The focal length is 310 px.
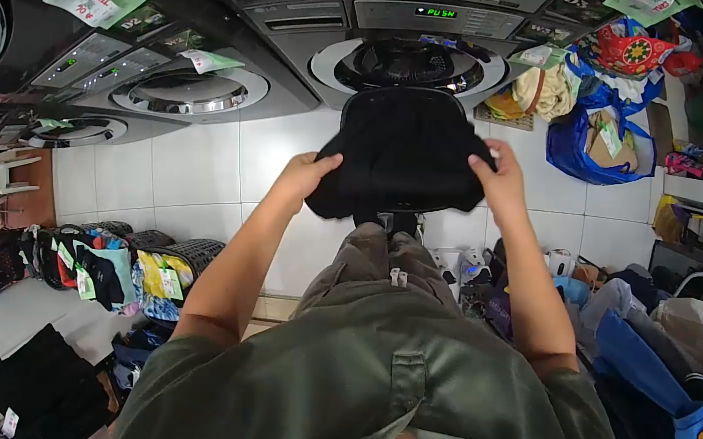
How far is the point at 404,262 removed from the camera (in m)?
1.025

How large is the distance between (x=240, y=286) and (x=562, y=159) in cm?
140.9

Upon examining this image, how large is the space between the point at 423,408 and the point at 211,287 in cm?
26.6

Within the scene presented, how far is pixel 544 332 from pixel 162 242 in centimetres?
158.3

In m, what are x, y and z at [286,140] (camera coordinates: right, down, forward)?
(-0.285, -0.352, 1.306)

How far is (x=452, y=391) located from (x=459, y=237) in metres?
1.242

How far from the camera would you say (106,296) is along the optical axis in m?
0.999

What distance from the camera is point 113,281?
39.30 inches

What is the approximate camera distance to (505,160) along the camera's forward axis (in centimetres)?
37.1

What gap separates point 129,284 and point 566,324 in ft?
4.812

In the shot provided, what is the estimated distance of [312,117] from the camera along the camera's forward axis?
1.266 metres

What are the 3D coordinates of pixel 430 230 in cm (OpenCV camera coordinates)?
(35.6, 4.6, 135.5)

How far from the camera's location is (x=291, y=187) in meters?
0.396

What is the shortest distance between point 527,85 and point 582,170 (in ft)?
1.679

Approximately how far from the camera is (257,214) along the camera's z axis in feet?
1.221

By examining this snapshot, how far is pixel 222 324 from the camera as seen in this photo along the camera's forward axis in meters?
0.335

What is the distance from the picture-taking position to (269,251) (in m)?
0.386

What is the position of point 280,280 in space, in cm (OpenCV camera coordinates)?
(-35.1, 29.6, 146.2)
